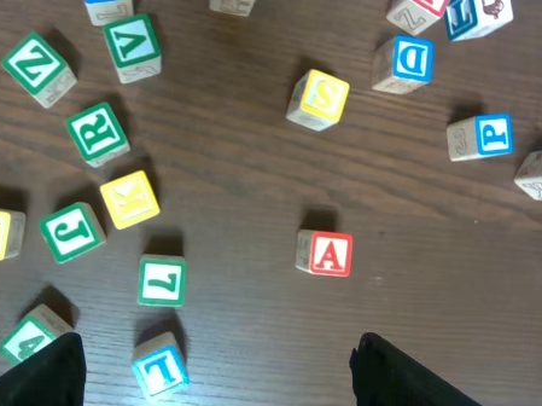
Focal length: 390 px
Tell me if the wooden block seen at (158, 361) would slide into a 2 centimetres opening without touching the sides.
No
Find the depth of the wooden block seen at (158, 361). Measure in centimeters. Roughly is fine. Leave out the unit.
25
